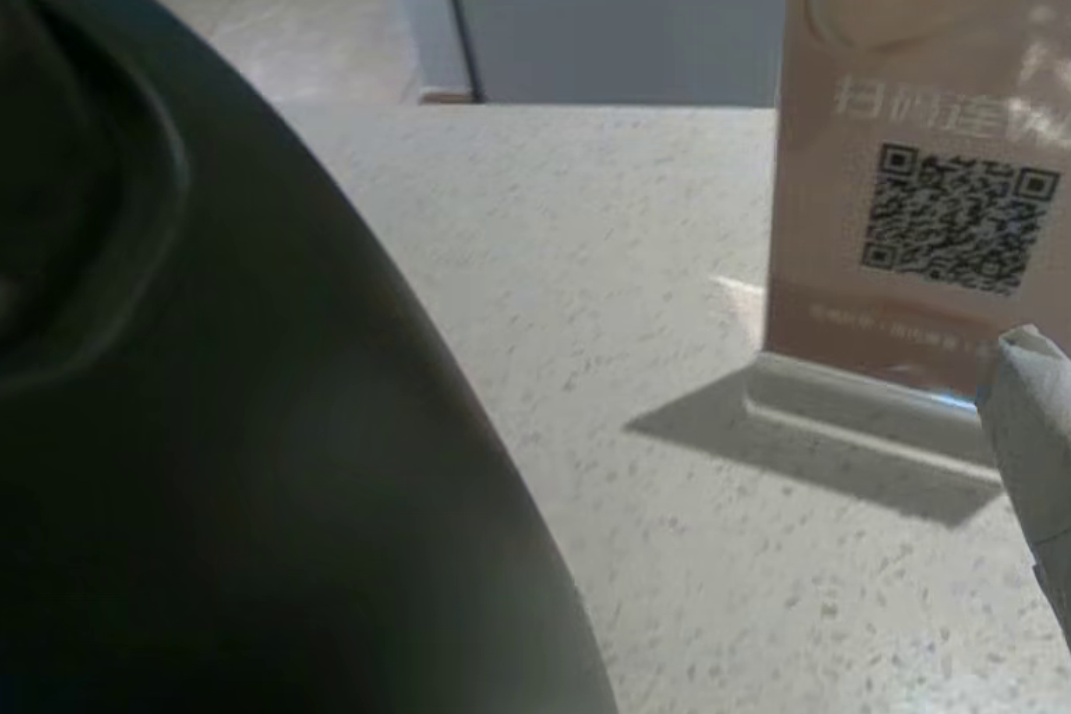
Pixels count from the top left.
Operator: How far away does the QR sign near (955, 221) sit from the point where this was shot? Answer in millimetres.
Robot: Its depth is about 236 millimetres.
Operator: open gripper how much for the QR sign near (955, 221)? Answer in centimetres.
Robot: 4.2 centimetres, roughly.
